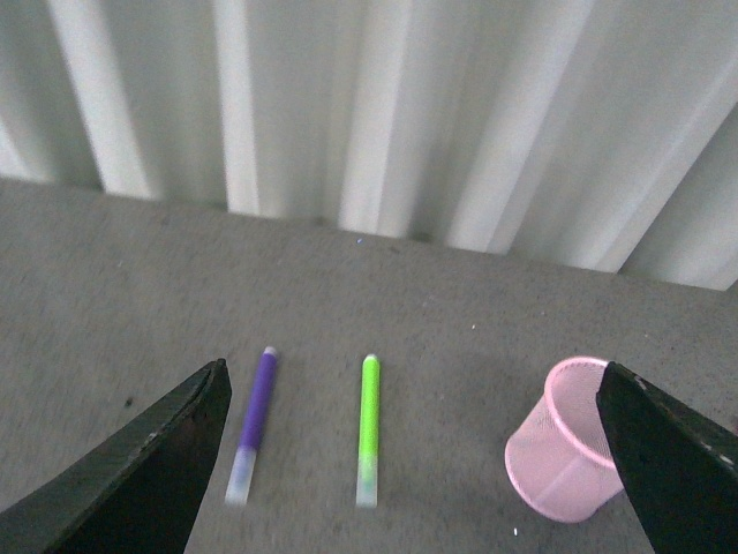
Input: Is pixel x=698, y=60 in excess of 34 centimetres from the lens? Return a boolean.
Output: true
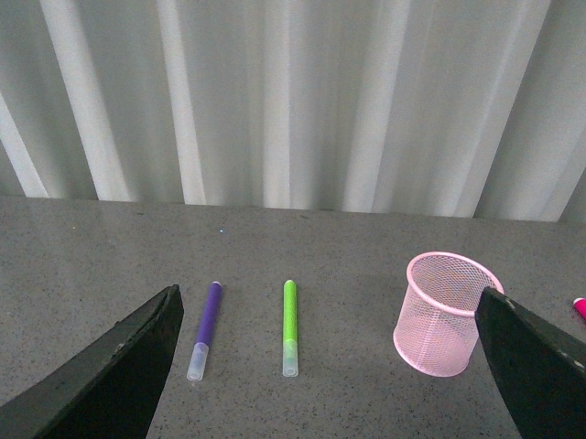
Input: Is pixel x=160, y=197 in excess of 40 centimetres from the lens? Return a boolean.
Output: true
